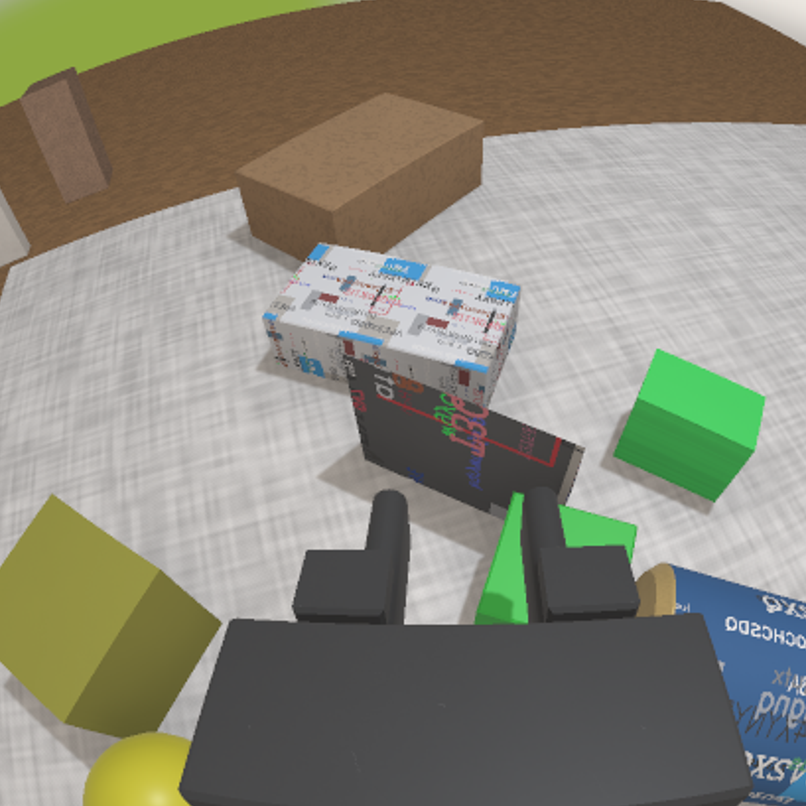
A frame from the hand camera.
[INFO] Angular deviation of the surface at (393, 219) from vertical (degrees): 0
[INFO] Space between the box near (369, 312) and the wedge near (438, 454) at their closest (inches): 0.5
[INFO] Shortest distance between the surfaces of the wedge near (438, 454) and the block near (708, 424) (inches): 1.2
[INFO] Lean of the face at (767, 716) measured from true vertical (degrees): 67
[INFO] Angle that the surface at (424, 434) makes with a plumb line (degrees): 0
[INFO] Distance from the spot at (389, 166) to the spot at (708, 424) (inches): 9.1
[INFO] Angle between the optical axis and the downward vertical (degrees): 37
